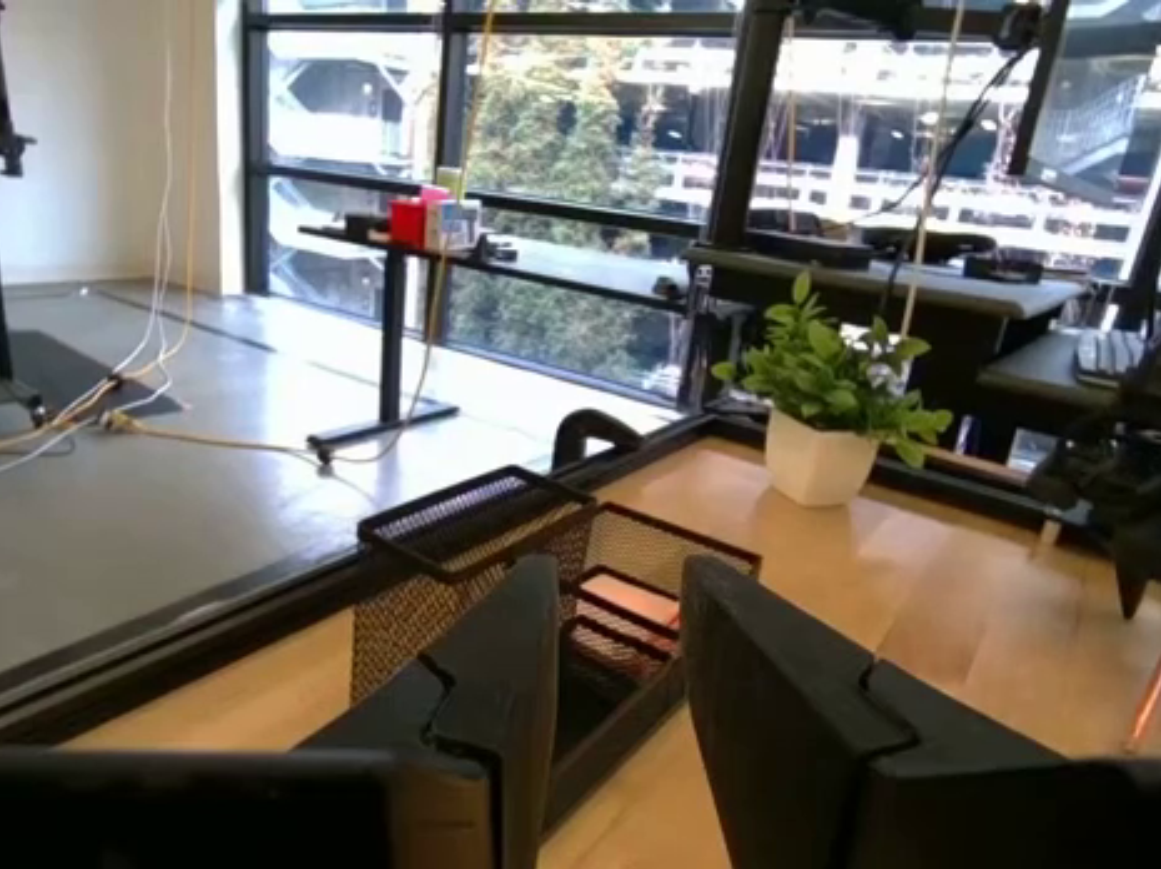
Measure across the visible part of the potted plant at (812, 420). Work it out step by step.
Actual size ≈ 14.6 cm
Edge pixels: (769, 466), (892, 336)
Size in the image = √((892 − 769)² + (466 − 336)²) = 179 px
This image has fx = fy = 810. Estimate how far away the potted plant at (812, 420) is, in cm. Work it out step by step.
Depth = focal length × actual size ÷ size in the image = 810 × 14.6 ÷ 179 = 66.1 cm
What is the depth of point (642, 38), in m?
3.263
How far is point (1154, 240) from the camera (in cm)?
264.1
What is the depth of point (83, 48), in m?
3.963
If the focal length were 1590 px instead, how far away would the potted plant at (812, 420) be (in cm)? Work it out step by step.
Depth = focal length × actual size ÷ size in the image = 1590 × 14.6 ÷ 179 = 129.7 cm
